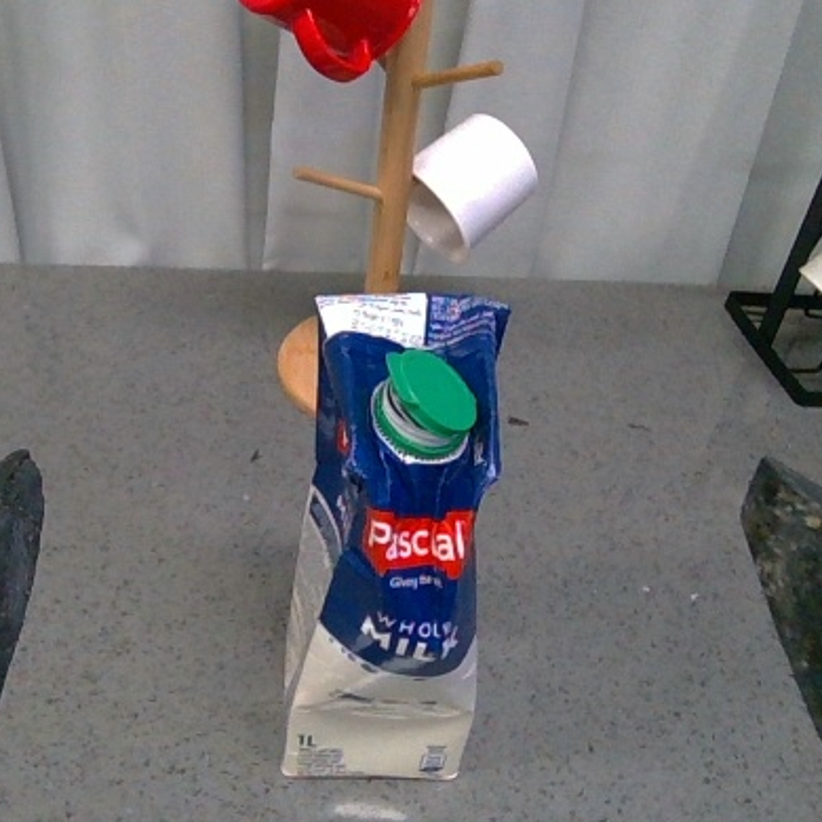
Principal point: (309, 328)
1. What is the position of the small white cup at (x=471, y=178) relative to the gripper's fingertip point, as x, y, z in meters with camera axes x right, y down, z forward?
0.087, -0.109, 0.402
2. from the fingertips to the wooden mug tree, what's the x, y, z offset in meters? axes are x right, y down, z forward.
0.045, -0.156, 0.359
